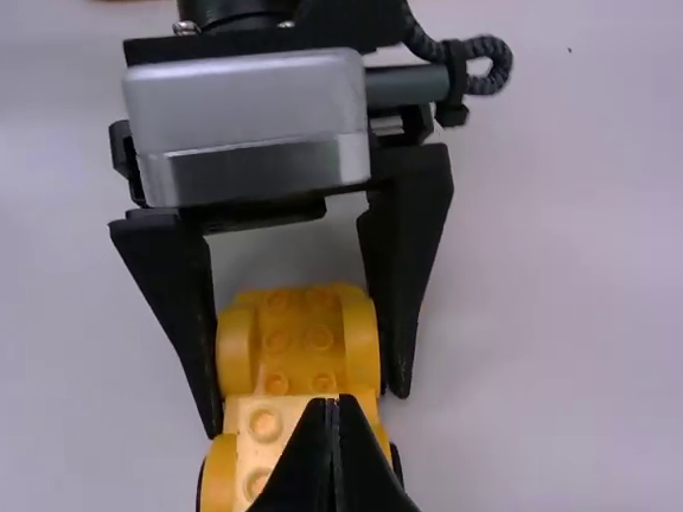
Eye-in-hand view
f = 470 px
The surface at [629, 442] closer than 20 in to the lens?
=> Yep.
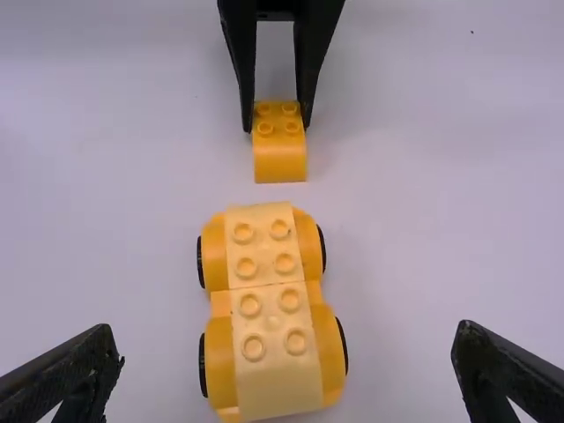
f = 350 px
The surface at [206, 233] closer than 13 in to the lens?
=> Yep.
